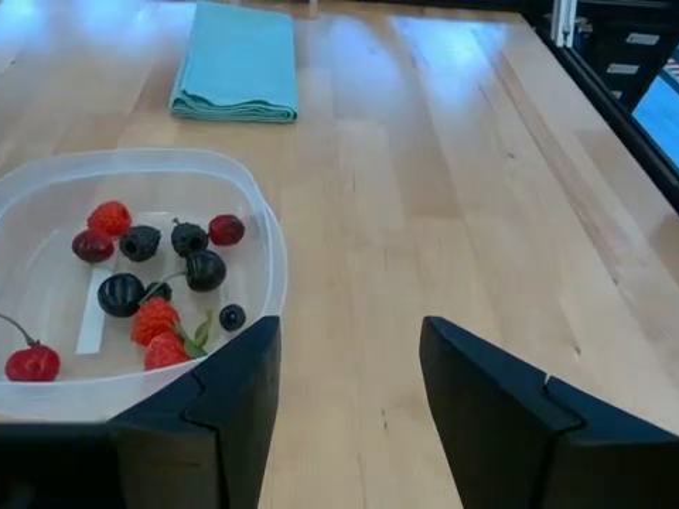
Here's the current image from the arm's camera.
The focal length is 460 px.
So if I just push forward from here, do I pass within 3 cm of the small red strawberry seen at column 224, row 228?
No.

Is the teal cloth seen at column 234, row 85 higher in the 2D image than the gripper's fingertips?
Yes.

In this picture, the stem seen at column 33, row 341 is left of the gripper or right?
The answer is left.

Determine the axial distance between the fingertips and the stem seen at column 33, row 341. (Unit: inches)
4.7 in forward.

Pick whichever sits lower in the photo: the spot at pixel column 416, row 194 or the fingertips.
The fingertips are lower in the photo.

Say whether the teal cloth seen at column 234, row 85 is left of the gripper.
Yes.

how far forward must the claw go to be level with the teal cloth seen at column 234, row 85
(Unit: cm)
Approx. 35.9 cm.

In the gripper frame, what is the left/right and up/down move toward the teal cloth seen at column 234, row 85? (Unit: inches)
Move 3.0 in left and 2.5 in up.

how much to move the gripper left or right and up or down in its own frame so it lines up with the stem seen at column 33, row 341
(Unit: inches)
The gripper should go 6.1 in left and 2.8 in down.

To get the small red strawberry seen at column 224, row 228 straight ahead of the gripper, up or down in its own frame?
The gripper should go down.

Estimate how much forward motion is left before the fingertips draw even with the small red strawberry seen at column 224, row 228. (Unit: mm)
Roughly 194 mm ahead of the tips.

